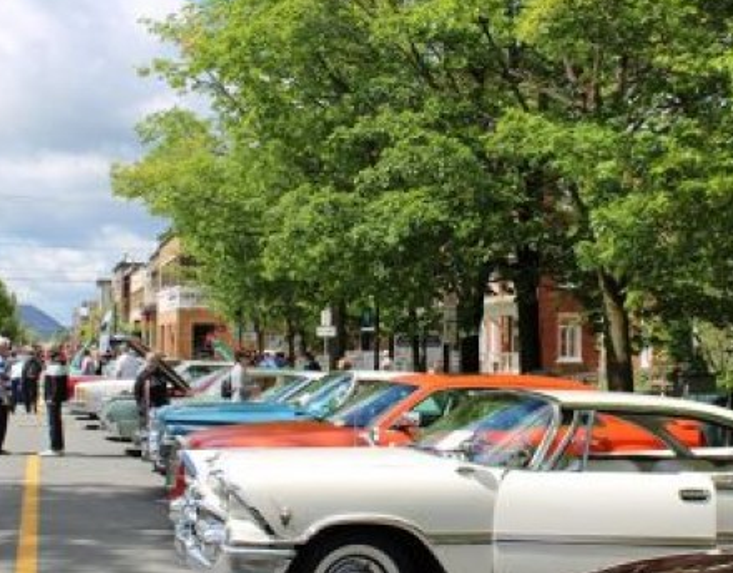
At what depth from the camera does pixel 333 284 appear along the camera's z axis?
81.5 ft

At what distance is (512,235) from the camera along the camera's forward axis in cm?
2217

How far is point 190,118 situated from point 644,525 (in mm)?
34120

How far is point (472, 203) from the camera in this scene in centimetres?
2128

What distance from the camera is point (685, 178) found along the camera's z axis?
15.0 m

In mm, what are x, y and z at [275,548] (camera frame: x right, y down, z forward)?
(-475, 1368, 6801)

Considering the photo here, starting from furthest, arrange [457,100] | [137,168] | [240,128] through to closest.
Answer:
[137,168] > [240,128] > [457,100]

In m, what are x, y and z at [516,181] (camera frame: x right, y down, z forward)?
(2.54, -1.77, 21.77)

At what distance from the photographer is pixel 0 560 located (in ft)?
31.8

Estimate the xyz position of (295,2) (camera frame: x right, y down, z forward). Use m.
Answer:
(-1.28, -5.07, 22.92)

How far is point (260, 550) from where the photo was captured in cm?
679

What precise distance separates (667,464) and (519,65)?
15.4 meters

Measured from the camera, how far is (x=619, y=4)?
47.7ft

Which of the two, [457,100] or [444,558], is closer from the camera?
[444,558]

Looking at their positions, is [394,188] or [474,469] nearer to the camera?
[474,469]

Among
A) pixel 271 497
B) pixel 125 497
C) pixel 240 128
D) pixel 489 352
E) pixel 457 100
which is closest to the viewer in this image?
pixel 271 497

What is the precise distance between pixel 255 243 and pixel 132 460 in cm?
1640

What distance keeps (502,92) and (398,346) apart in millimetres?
24937

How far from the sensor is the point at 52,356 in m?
22.2

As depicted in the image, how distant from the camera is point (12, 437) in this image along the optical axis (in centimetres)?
2360

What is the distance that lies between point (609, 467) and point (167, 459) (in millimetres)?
6090

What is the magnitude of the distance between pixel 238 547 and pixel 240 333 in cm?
4733

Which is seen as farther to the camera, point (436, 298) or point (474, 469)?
point (436, 298)
